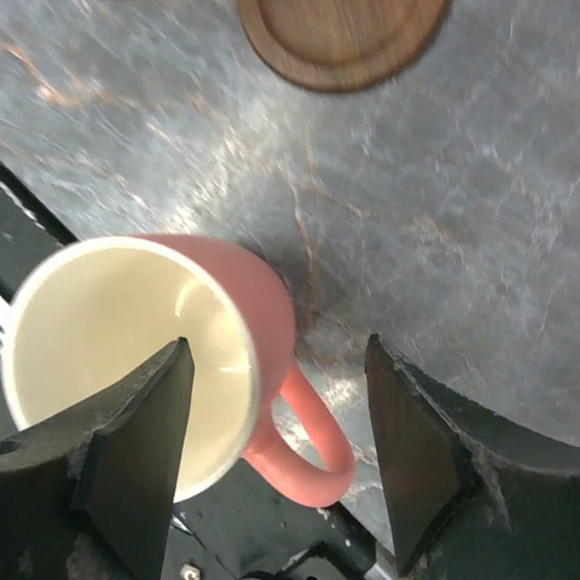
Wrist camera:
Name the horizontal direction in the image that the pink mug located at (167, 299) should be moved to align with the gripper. Right
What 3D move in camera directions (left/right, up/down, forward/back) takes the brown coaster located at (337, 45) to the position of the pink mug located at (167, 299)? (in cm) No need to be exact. Left by 7 centimeters, down by 11 centimeters and back by 3 centimeters
